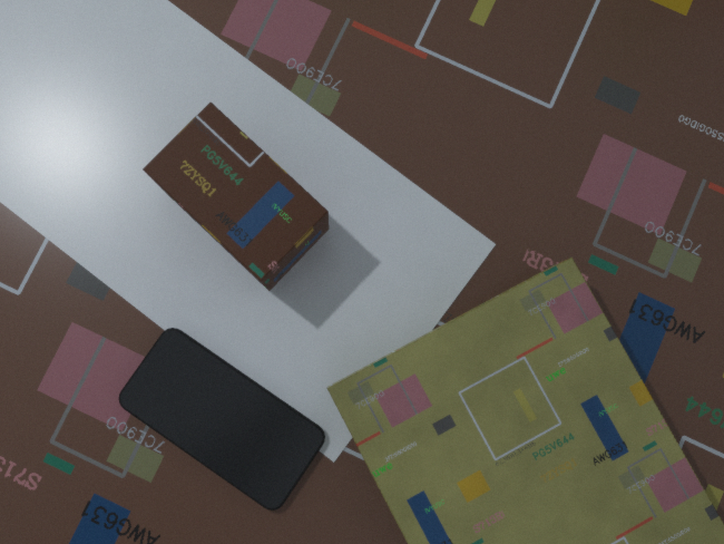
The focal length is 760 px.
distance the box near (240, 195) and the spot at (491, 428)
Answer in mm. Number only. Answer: 243
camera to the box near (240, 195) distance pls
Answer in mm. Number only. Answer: 535
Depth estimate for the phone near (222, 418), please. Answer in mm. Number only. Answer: 580
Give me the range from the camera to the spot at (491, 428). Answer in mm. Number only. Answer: 546
